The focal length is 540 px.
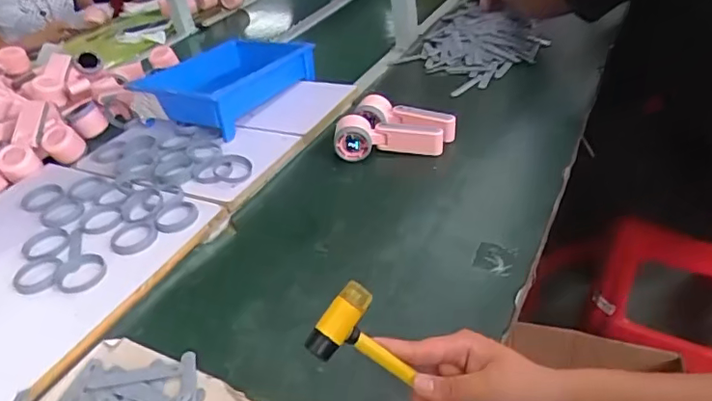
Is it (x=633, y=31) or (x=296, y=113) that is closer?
(x=633, y=31)

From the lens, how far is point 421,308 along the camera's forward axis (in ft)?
1.948

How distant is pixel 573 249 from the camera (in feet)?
4.809

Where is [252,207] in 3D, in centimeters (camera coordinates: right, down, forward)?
(-14.8, 1.0, 77.5)

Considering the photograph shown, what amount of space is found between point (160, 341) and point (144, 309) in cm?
4.9

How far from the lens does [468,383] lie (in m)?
0.419

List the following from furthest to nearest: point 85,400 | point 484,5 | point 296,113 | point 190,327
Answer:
1. point 484,5
2. point 296,113
3. point 190,327
4. point 85,400

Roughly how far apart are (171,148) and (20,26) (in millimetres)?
1372

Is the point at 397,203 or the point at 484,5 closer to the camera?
the point at 397,203

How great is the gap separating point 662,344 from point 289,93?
87.4cm

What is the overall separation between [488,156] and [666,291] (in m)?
0.964

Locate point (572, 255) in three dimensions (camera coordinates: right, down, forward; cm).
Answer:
(58.7, 15.0, 147.2)

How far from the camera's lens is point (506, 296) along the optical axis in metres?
0.589

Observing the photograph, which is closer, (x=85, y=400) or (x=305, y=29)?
(x=85, y=400)

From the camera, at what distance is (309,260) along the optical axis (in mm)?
668

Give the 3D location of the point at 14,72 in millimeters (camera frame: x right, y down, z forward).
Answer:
(-791, -297, 1260)

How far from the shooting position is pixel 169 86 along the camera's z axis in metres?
0.922

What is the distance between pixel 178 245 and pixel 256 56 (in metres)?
0.539

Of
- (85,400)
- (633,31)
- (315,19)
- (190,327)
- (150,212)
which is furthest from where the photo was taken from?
(315,19)

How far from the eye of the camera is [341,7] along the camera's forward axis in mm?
1431

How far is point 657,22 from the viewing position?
89.2 centimetres

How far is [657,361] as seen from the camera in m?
1.040

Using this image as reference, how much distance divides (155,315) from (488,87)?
0.671 m
